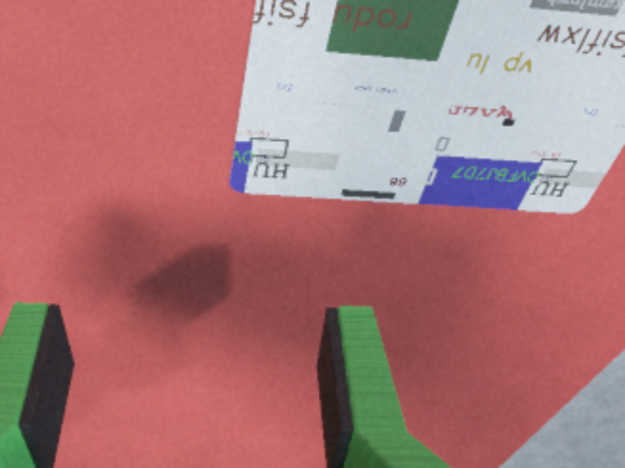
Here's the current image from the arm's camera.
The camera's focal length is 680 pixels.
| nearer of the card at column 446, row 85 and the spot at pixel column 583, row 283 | card at column 446, row 85 |
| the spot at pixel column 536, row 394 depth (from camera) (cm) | 23.2 |
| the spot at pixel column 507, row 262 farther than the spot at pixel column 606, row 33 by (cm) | 4.5 |
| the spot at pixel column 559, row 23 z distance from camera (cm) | 13.7 |
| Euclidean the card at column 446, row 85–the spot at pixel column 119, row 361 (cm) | 11.9 |
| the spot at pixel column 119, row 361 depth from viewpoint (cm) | 19.4 |
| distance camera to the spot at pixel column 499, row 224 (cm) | 17.4 |
